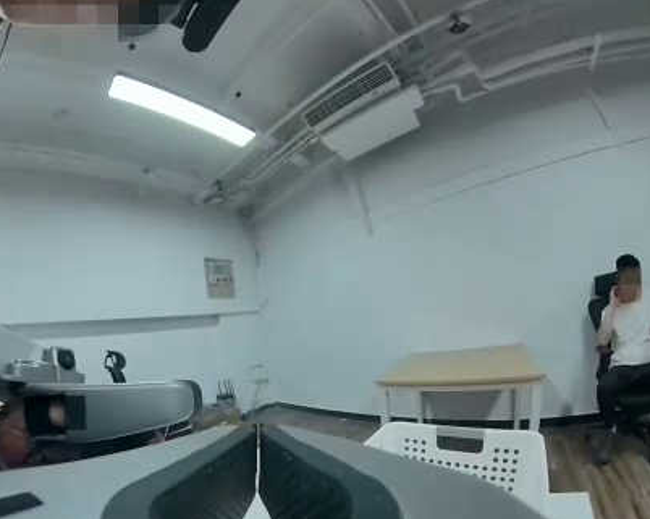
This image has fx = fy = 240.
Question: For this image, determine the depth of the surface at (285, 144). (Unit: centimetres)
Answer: 259.2cm

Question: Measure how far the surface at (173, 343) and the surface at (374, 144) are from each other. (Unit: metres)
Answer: 3.099m

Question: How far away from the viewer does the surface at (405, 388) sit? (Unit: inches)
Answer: 55.9in

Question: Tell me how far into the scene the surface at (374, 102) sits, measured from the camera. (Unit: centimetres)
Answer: 211.6cm

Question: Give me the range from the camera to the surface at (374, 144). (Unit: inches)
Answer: 101.9in

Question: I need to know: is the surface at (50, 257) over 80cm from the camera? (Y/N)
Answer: Y

